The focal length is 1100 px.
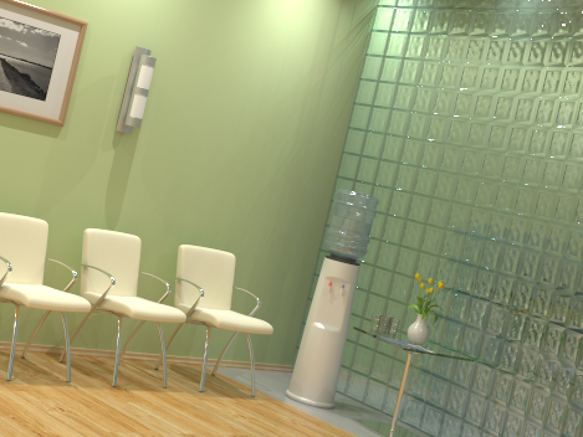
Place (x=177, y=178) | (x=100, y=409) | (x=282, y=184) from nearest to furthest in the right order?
1. (x=100, y=409)
2. (x=177, y=178)
3. (x=282, y=184)

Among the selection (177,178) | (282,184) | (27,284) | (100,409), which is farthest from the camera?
(282,184)

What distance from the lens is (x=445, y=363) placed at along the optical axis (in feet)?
25.6

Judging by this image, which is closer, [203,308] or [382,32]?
[203,308]

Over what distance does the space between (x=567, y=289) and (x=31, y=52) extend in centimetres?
356

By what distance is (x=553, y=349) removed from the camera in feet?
22.7

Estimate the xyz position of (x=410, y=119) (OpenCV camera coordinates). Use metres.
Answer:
(0.89, -0.75, 8.43)

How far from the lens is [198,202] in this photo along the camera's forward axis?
7.92m

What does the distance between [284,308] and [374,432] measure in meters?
1.61

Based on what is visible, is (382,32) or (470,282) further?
(382,32)

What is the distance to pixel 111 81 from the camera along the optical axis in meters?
7.18

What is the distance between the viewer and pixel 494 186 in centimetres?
770

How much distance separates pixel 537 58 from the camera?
7567 millimetres

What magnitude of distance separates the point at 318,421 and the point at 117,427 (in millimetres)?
1863

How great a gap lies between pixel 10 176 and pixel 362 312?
9.90ft

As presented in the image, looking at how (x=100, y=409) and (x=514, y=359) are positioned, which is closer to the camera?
(x=100, y=409)

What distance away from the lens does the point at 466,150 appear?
7962mm

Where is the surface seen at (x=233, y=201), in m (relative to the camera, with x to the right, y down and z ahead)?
(-0.43, -0.12, 8.16)

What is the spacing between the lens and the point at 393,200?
8.44 meters

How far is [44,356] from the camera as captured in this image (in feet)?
23.2

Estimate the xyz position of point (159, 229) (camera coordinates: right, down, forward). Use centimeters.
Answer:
(-92, 8, 771)

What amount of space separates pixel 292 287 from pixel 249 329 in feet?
4.68

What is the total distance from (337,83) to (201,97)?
1.39 meters
